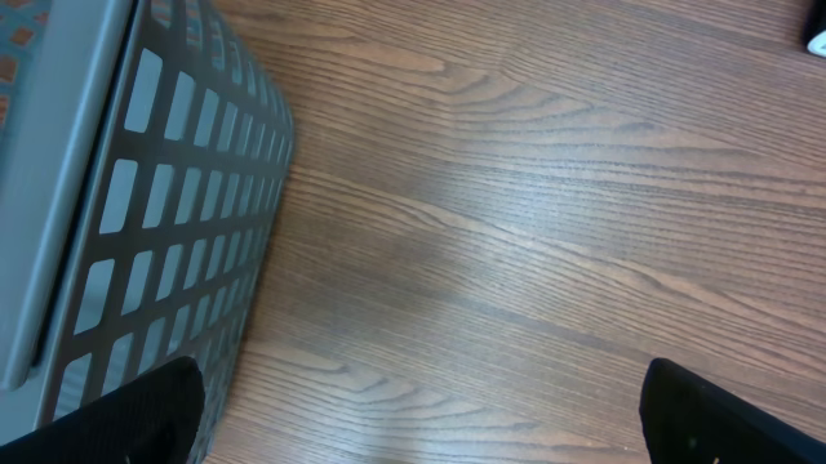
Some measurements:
Gripper pointing at the grey plastic grid-walled basket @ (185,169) with under 4.9 centimeters of offset from its axis? (yes/no)
No.
How far ahead of the fingertips is the grey plastic grid-walled basket, measured along the gripper's pointing direction?
10.2 centimeters.
